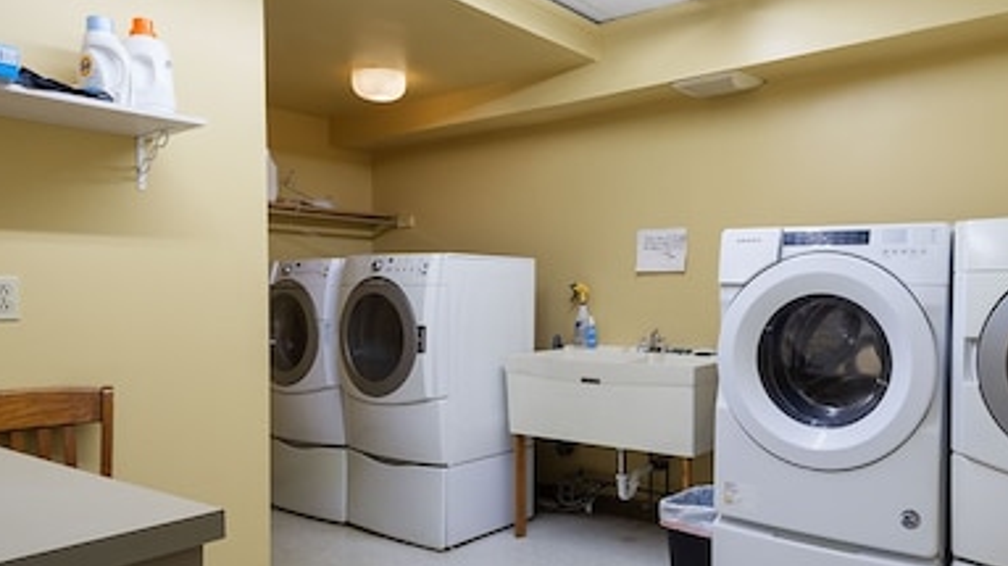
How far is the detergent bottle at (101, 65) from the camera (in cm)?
195.1
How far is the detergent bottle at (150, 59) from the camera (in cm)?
202.5
